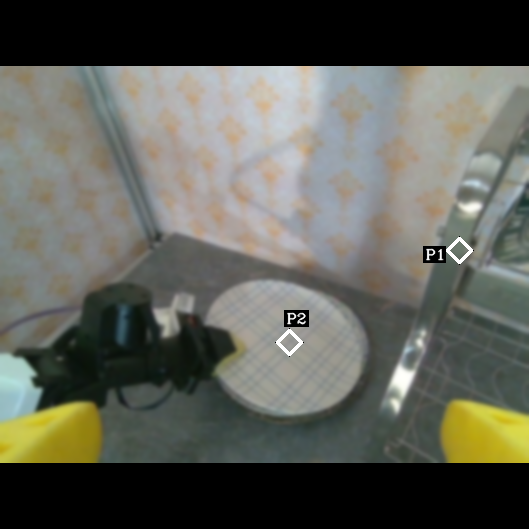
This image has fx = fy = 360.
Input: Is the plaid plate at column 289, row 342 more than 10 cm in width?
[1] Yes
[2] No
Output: 1
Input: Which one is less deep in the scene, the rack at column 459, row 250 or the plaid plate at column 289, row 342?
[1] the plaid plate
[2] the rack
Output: 2
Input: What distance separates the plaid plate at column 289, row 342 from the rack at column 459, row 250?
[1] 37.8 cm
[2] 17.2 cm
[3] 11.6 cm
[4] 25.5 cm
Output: 1
